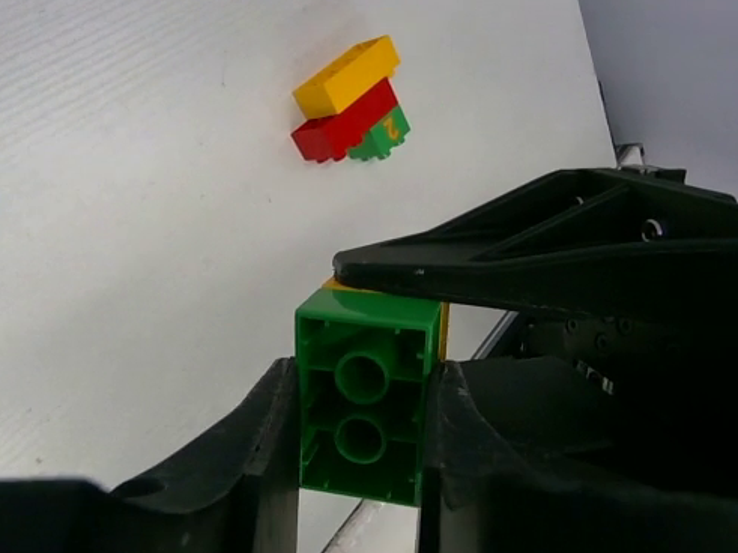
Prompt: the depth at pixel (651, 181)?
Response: It's roughly 15.0 centimetres from the lens.

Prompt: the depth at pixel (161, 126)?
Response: It's roughly 30.3 centimetres from the lens.

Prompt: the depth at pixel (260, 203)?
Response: It's roughly 34.6 centimetres from the lens.

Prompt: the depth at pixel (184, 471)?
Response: It's roughly 8.0 centimetres from the lens.

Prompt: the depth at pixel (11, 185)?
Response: It's roughly 25.9 centimetres from the lens.

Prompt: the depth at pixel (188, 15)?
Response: It's roughly 30.9 centimetres from the lens.

